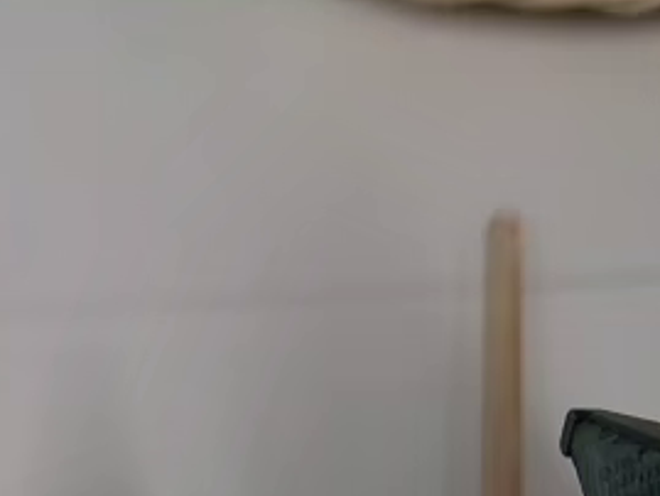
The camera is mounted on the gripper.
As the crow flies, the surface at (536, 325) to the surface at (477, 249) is 3.1 cm.
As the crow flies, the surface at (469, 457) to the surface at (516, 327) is 3.9 cm.
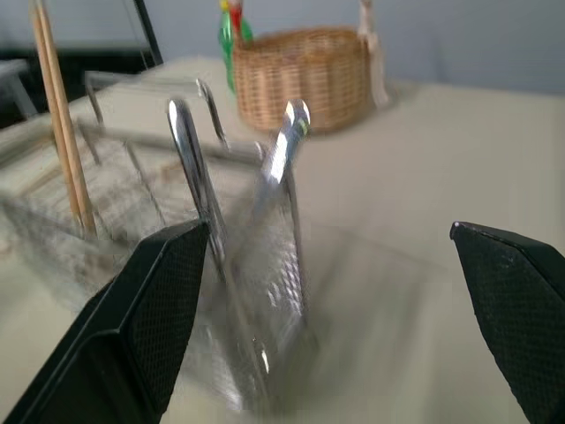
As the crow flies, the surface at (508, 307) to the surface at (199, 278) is 7.3 cm.
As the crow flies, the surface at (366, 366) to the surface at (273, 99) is 34.1 cm.
